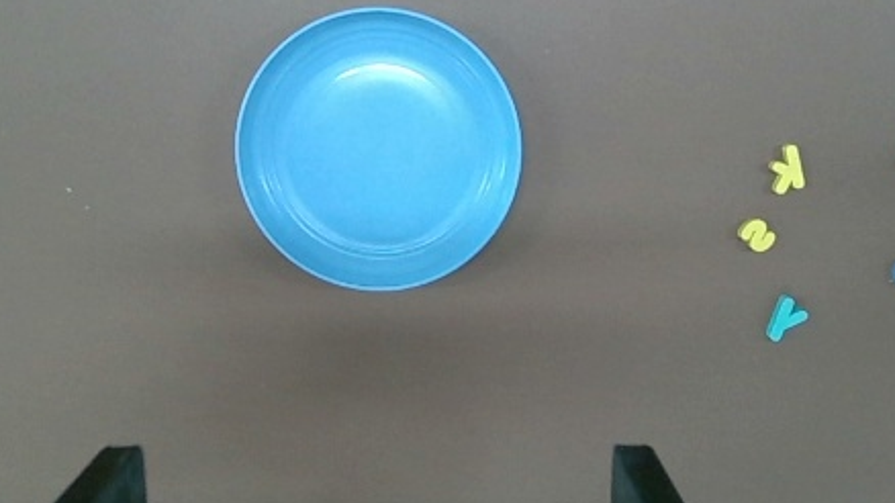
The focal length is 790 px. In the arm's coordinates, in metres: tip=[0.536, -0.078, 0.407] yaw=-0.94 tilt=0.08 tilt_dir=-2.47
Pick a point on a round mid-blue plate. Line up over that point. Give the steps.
Round mid-blue plate: at (377, 140)
Where the gripper would land: (415, 158)
Gap right in the picture ~ -0.027 m
Gap up in the picture ~ 0.014 m
Picture right, in the arm's axes = (cos(yaw), sin(yaw)) = (cos(-0.94), sin(-0.94)) = (0.590, -0.808)
Picture up, in the arm's axes = (-sin(yaw), cos(yaw)) = (0.808, 0.590)
Move = gap right * picture right + gap up * picture up = -0.027 * (0.590, -0.808) + 0.014 * (0.808, 0.590) = (-0.005, 0.030) m
Goal = tip + move = (0.536, -0.078) + (-0.005, 0.030) = (0.531, -0.048) m
Distance to move = sqrt((-0.005)**2 + 0.030**2) = 0.030 m
Lined up to begin with (within 0.02 m)? 0.030 >= 0.02, so no
